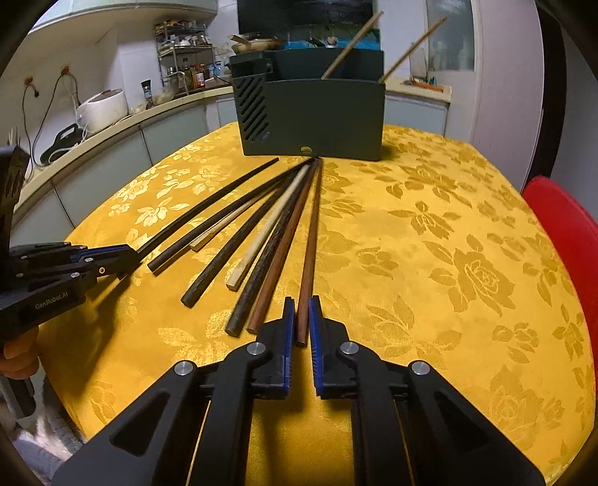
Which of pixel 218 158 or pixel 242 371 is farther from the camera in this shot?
pixel 218 158

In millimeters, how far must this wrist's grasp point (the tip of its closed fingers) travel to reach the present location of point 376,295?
49

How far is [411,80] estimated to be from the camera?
2.509 ft

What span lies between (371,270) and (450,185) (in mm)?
199

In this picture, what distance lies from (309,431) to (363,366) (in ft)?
0.170

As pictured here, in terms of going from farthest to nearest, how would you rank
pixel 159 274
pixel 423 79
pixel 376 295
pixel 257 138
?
1. pixel 423 79
2. pixel 257 138
3. pixel 159 274
4. pixel 376 295

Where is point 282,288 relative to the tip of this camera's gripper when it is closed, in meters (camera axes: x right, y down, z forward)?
(-0.011, -0.011, 0.016)

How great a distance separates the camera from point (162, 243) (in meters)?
0.185

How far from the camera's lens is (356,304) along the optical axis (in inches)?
5.22

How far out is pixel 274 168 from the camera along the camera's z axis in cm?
28.8

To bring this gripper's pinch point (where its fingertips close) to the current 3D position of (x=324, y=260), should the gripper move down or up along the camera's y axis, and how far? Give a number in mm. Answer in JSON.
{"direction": "up", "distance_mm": 28}

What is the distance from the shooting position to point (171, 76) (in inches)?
37.87

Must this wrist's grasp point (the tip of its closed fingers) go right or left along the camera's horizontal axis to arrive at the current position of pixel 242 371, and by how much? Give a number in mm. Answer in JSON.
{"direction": "left", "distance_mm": 19}

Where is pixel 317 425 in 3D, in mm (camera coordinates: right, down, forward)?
(9, 82, 83)

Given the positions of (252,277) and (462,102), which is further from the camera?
(462,102)

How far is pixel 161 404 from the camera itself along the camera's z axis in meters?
0.045

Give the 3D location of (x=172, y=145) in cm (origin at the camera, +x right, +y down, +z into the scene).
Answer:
(-57.8, -47.0, 86.5)

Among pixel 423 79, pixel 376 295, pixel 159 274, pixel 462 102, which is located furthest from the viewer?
pixel 423 79

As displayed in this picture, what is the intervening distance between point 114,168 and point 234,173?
2.251 ft

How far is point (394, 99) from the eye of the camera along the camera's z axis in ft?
2.505

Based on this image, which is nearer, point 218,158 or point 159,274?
point 159,274

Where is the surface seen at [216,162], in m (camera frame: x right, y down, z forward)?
(-0.128, -0.134, 0.327)

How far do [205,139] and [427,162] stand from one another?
1.500 feet

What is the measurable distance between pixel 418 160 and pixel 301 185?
0.203 meters

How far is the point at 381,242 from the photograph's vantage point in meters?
0.172

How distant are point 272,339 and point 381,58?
1.130 feet

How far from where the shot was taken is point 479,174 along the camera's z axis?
27.7 centimetres
